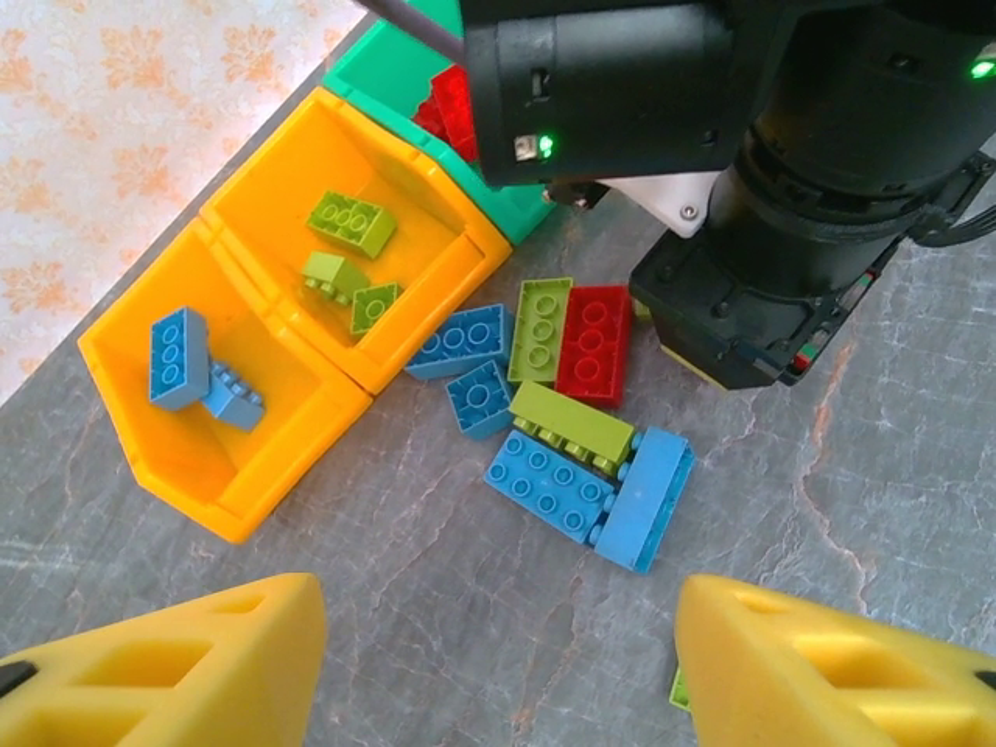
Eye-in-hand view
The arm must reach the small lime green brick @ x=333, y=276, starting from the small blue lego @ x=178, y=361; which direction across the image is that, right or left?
Right.
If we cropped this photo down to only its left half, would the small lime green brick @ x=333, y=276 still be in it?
Yes.
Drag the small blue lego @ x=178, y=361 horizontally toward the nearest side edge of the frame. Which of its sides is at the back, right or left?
Right.
